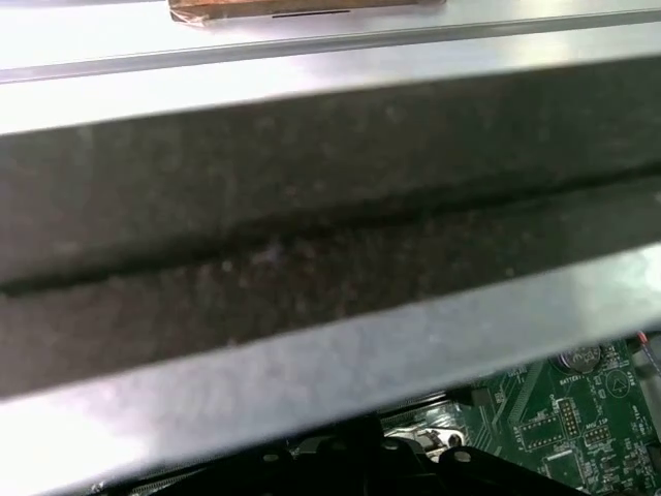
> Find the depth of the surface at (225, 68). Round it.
21 cm.
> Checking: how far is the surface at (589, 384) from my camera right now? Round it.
18 cm.
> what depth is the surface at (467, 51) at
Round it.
24 cm.
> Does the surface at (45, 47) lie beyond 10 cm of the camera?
Yes.
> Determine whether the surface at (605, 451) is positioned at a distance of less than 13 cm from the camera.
No.
